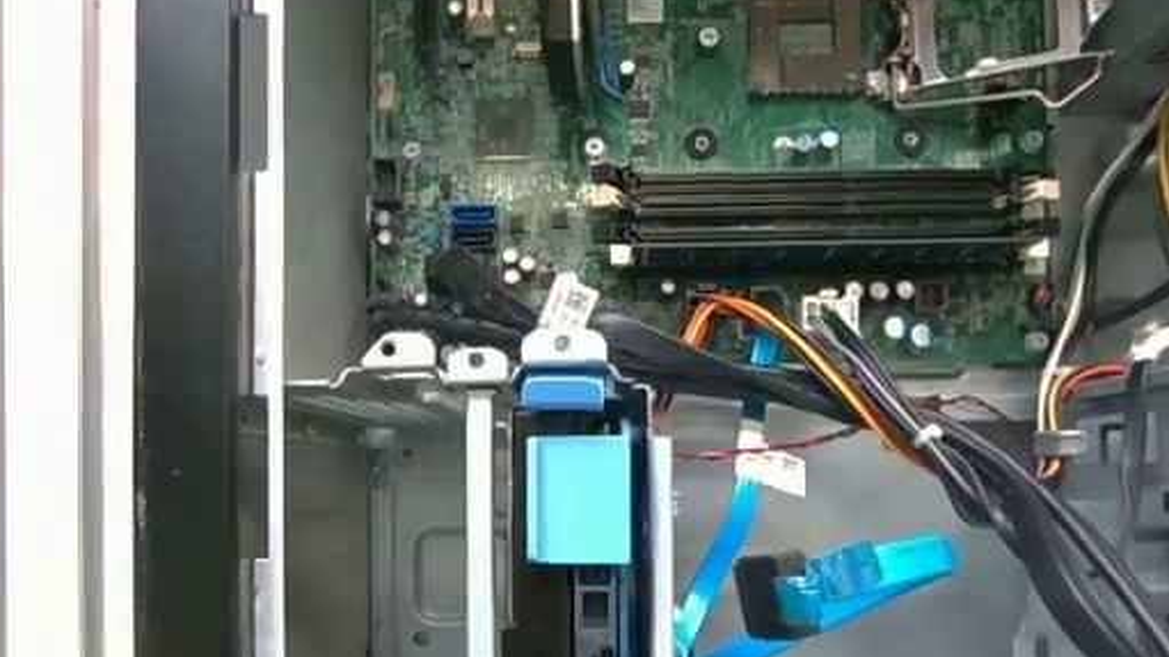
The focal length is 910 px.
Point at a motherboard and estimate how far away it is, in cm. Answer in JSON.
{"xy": [634, 95], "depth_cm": 32.9}
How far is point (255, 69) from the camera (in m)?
0.178
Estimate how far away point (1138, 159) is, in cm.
31.0
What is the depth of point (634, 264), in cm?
31.3
